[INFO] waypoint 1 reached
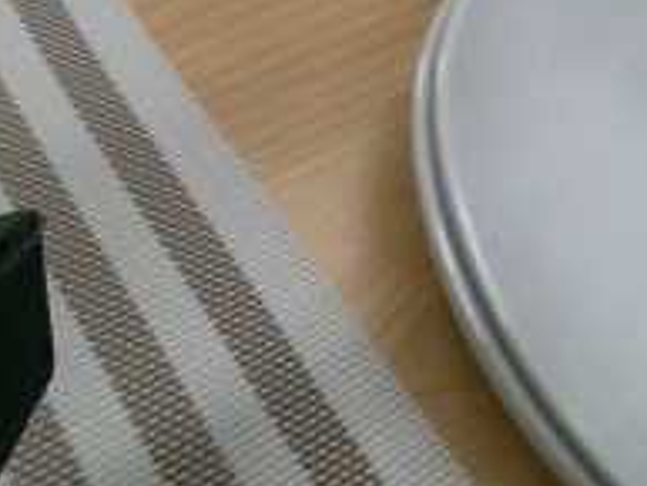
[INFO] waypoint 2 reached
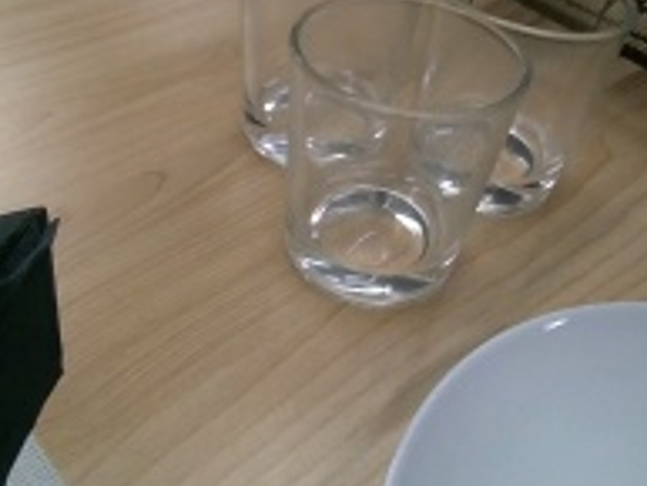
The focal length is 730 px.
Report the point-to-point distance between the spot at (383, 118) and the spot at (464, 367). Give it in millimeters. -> From the spot at (383, 118) to the spot at (464, 367) it is 74 millimetres.
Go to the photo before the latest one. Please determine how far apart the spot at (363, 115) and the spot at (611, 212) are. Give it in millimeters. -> Measured point to point, the spot at (363, 115) and the spot at (611, 212) are 63 millimetres apart.
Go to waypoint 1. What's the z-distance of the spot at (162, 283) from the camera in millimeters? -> Seen from the camera, the spot at (162, 283) lies at a depth of 150 millimetres.
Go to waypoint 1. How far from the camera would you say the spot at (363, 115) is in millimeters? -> The spot at (363, 115) appears at a camera distance of 181 millimetres.
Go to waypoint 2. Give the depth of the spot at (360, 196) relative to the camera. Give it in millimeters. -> The photo places the spot at (360, 196) at a depth of 222 millimetres.
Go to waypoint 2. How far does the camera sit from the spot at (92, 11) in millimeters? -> In camera coordinates, the spot at (92, 11) has a depth of 383 millimetres.
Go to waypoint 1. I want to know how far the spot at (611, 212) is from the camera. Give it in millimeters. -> The range from the camera to the spot at (611, 212) is 170 millimetres.
